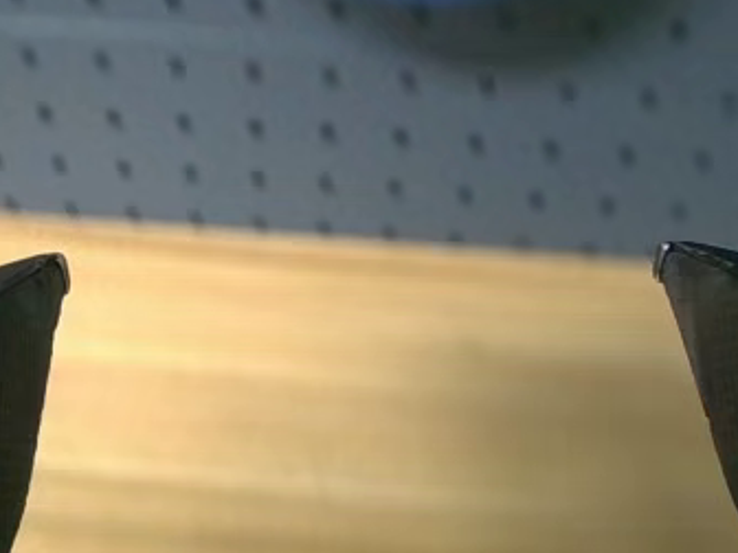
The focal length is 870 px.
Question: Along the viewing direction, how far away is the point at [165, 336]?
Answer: Depth: 27.9 centimeters.

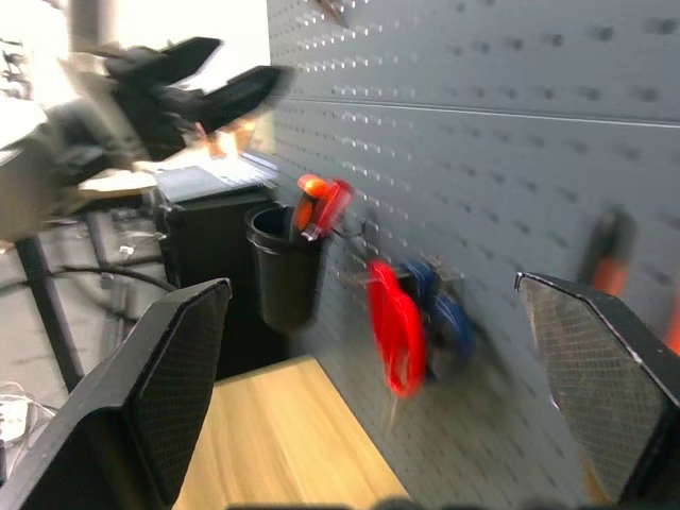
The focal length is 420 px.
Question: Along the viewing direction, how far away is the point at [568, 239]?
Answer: Depth: 22.3 centimeters.

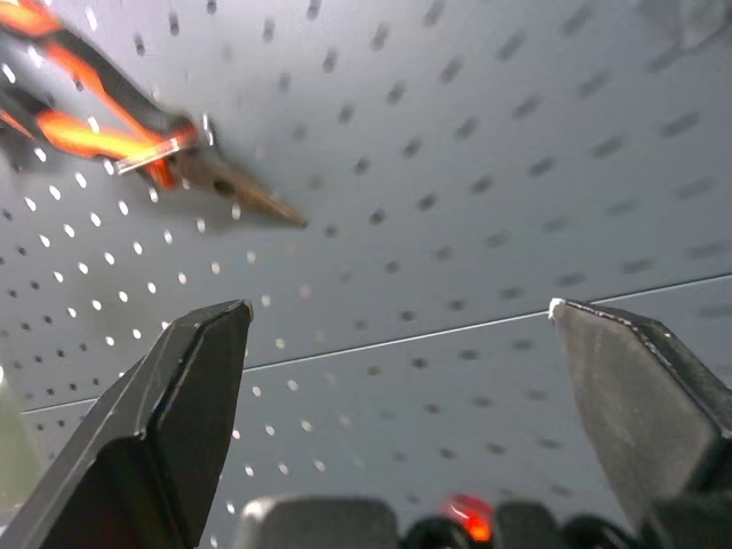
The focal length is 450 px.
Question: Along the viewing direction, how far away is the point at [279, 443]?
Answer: Depth: 25.9 centimeters.

